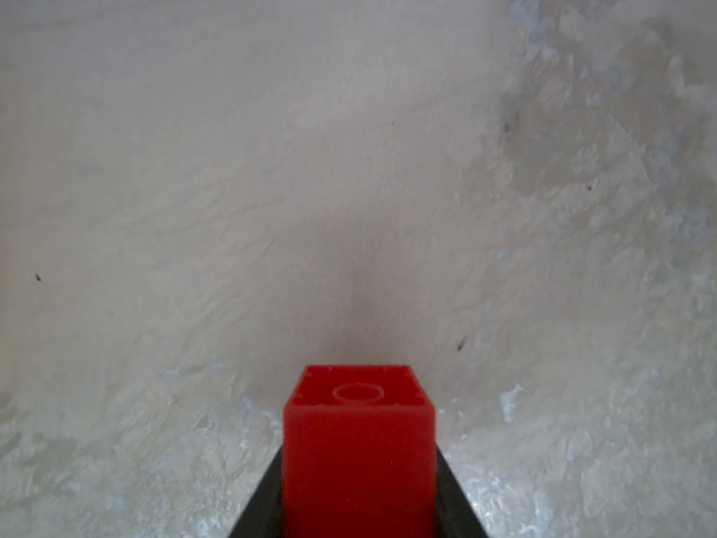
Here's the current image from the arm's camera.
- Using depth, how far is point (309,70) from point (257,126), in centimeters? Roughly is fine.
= 3
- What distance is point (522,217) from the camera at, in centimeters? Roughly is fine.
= 13
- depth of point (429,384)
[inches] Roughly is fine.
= 5
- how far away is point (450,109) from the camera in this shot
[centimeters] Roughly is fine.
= 13
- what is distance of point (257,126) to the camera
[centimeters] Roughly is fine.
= 13
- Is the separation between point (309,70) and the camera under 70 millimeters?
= no
